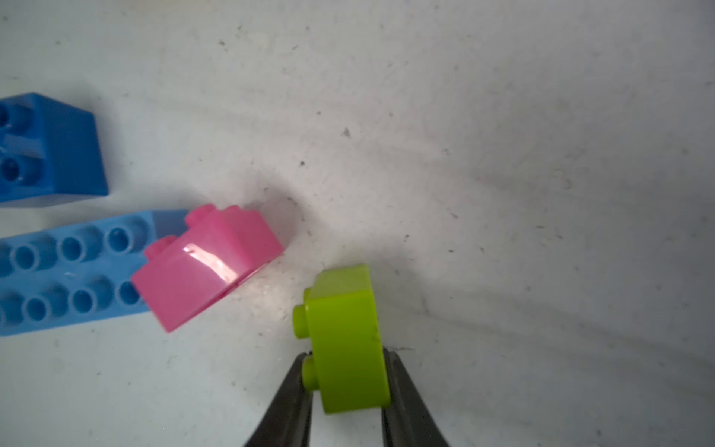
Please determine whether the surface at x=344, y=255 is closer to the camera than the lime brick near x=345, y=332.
no
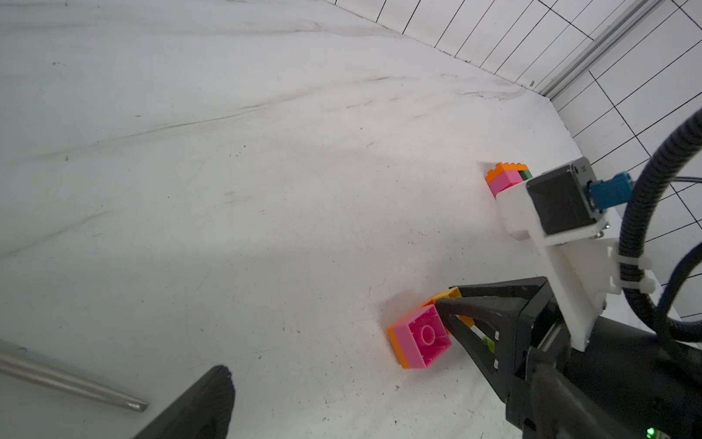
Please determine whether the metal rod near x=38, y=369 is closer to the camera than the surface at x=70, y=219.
yes
